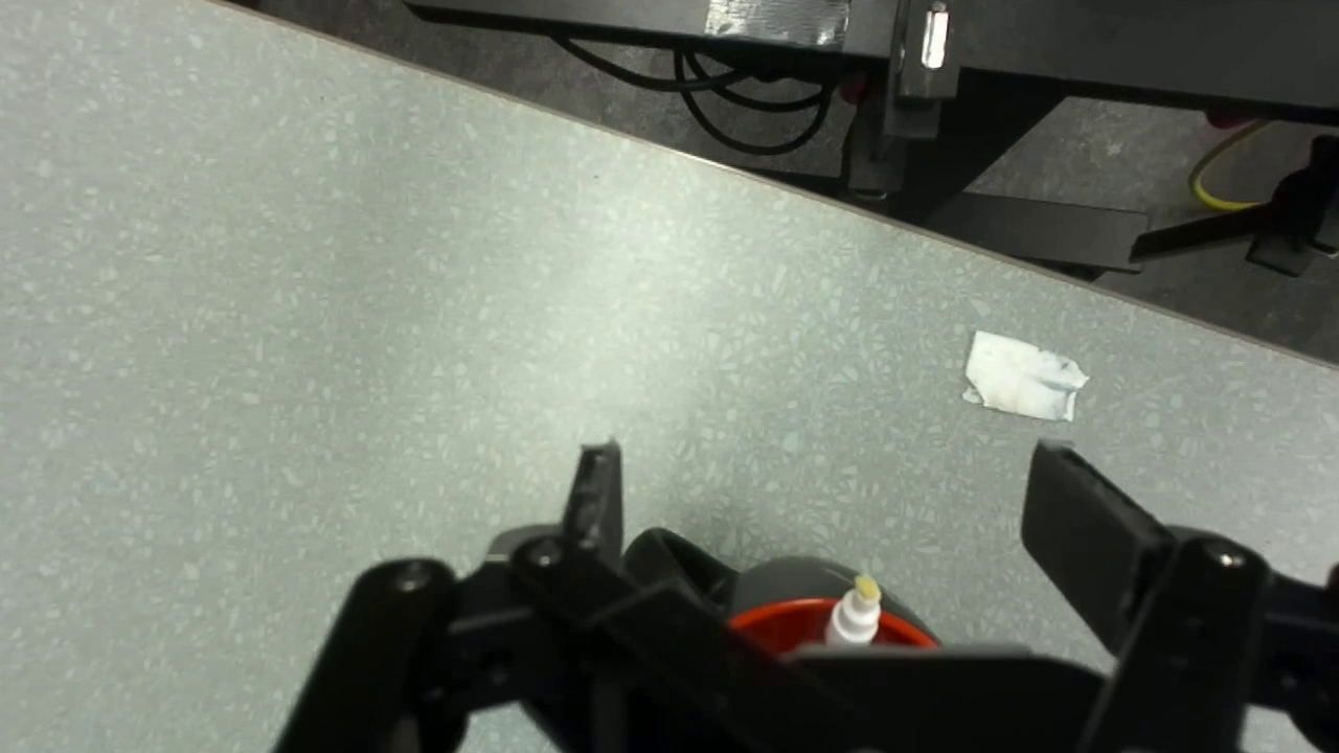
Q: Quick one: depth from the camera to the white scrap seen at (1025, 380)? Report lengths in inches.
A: Approximately 10.7 inches.
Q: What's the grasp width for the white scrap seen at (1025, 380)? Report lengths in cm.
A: Approximately 2.5 centimetres.
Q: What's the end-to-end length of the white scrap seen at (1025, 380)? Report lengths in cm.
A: Approximately 3.9 centimetres.
